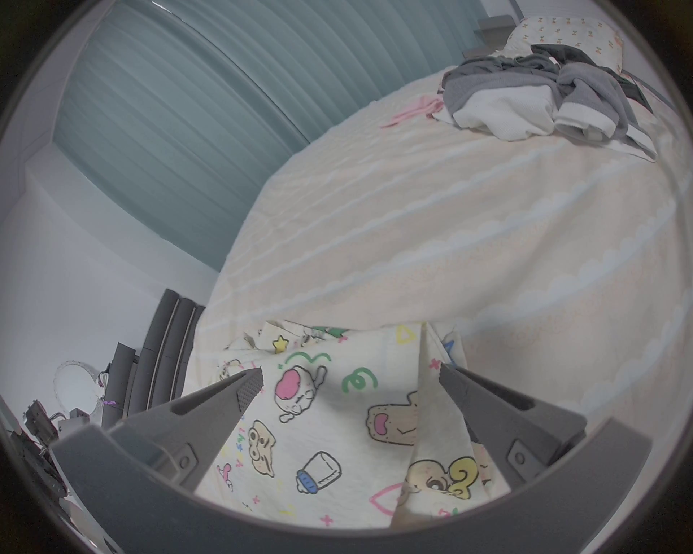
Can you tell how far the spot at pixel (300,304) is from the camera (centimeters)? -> Its depth is about 23.7 centimeters.
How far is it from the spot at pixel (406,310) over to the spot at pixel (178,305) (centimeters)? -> roughly 205.6 centimeters
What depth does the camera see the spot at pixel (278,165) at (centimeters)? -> Somewhere near 120.8 centimeters.
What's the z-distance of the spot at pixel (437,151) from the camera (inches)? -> Roughly 9.3 inches from the viewpoint.
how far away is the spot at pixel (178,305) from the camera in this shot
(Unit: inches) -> It's 54.4 inches away.
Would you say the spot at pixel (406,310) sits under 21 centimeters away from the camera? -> yes
